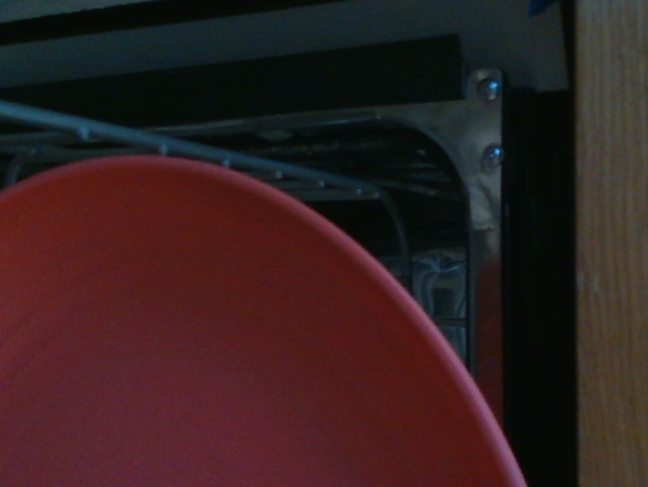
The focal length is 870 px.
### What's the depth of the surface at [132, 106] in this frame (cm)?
That's 42.8 centimeters.

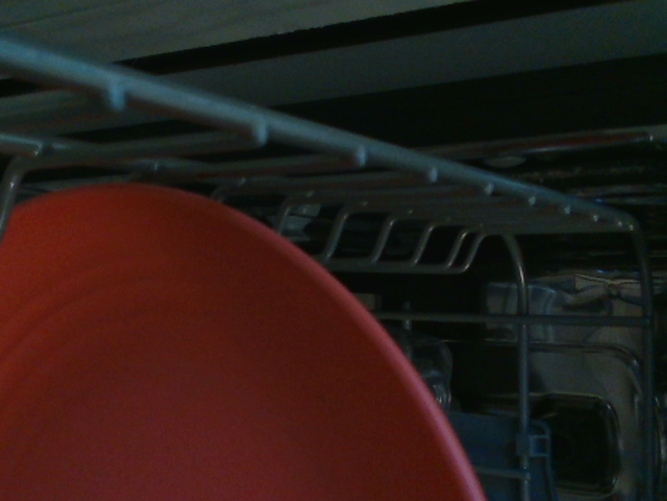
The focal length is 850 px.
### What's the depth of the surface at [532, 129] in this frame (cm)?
That's 33.8 centimeters.

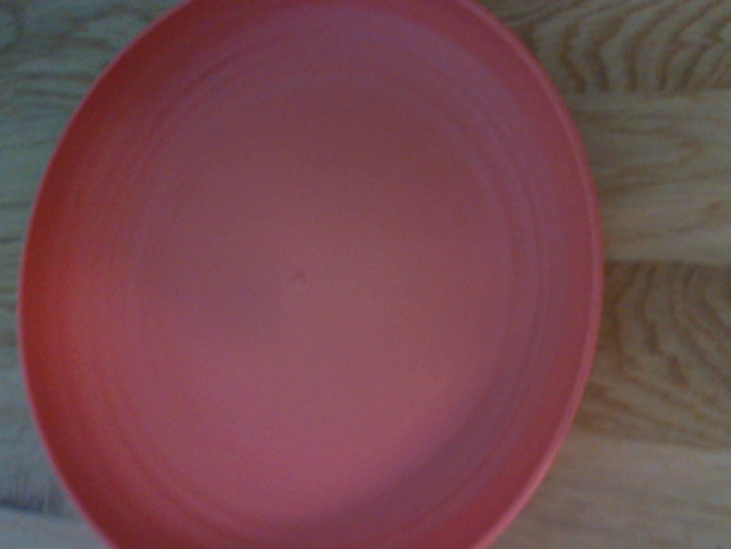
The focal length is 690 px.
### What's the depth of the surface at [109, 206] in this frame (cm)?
That's 25.5 centimeters.

